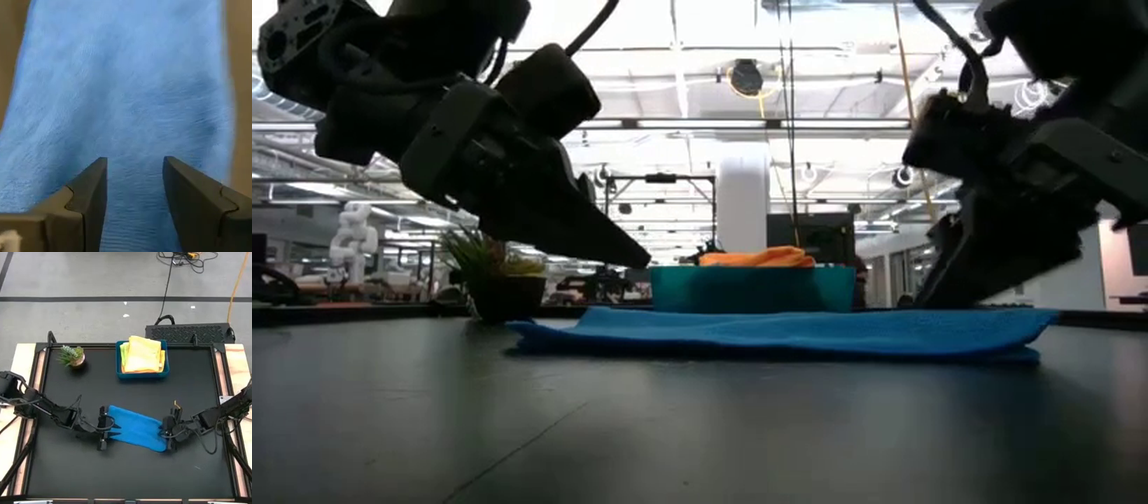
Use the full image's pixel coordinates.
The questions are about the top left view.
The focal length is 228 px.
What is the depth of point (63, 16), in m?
0.168
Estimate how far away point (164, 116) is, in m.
0.131
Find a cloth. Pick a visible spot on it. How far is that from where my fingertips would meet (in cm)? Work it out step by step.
Where the fingertips would meet: at (135, 165), depth ≈ 10.9 cm
Cloth: at (126, 77), depth ≈ 14.5 cm
Forward = object depth − fingertip depth = 14.5 − 10.9 = 3.6 cm
Right of the fingertips ≈ -0.2 cm
Down from the fingertips ≈ -5.0 cm
Straight-line distance = √(forward² + right² + down²) = √(3.6² + (-0.2)² + (-5.0)²) = 6.2 cm
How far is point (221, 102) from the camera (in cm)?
13.0
